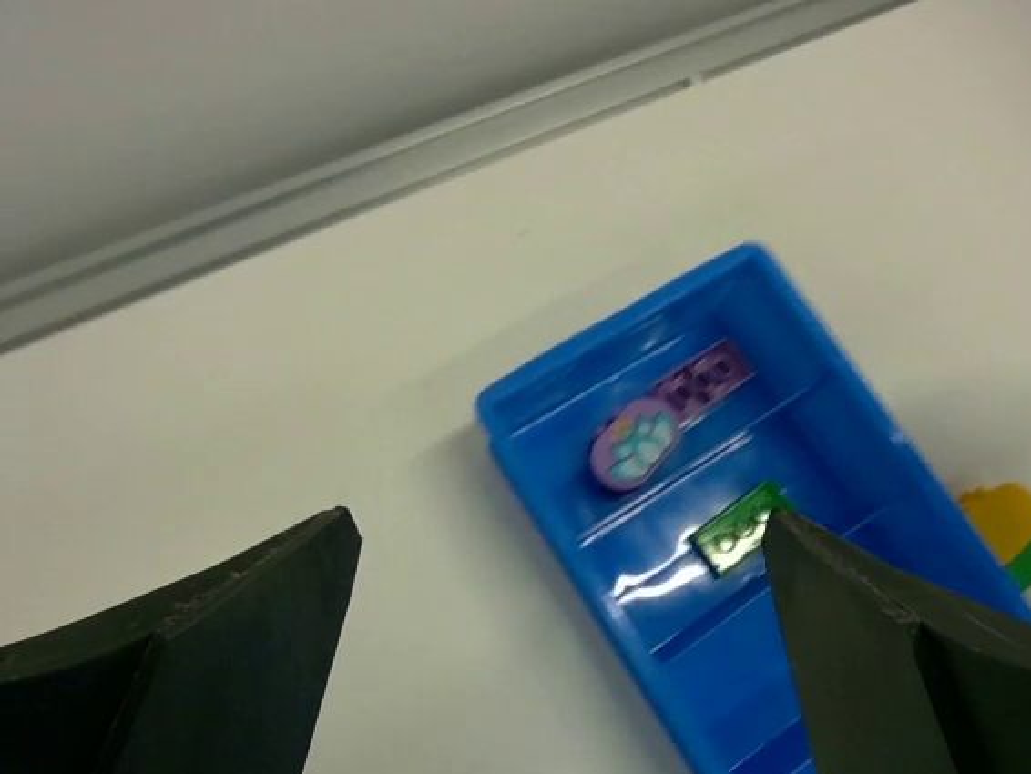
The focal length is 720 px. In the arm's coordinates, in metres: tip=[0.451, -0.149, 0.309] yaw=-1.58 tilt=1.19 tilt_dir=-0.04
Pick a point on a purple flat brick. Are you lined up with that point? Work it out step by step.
Purple flat brick: pixel (705, 379)
Going straight down, the gripper lands at: (534, 623)
Error right in the image: about 0.108 m
Error up in the image: about 0.151 m
Image right, in the arm's axes = (cos(yaw), sin(yaw)) = (cos(-1.58), sin(-1.58)) = (-0.009, -1.000)
Image up, in the arm's axes = (-sin(yaw), cos(yaw)) = (1.000, -0.009)
Move = error right * image right + error up * image up = 0.108 * (-0.009, -1.000) + 0.151 * (1.000, -0.009) = (0.150, -0.109) m
New position = tip + move = (0.451, -0.149) + (0.150, -0.109) = (0.601, -0.258) m
Distance to move = sqrt(0.150^2 + (-0.109)^2) = 0.185 m
Lined up (within 0.02 m)? 0.185 >= 0.02, so no
